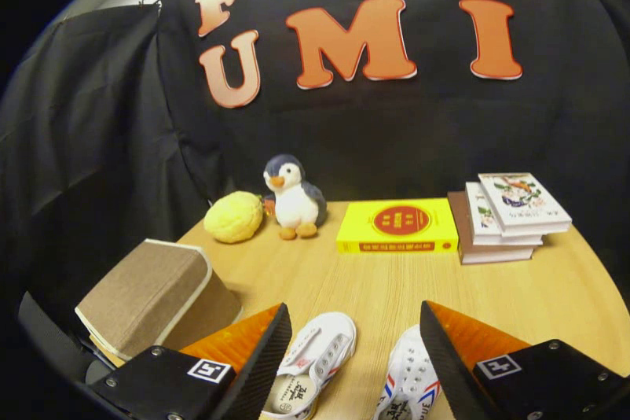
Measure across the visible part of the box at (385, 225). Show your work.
True size: about 26.6 cm
Opposite edges: (341, 226), (455, 225)
Size in the image = sqrt((455 - 341)^2 + (226 - 225)^2) = 114 px
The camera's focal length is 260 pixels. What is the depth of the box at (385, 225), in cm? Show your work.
Distance = focal length * true size / size in the image = 260 * 26.6 / 114 = 60.7 cm
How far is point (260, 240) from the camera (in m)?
0.68
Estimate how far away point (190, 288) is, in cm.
32.9
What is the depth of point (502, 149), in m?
0.67
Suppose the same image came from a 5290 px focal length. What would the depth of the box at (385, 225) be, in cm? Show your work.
Distance = focal length * true size / size in the image = 5290 * 26.6 / 114 = 1234.3 cm
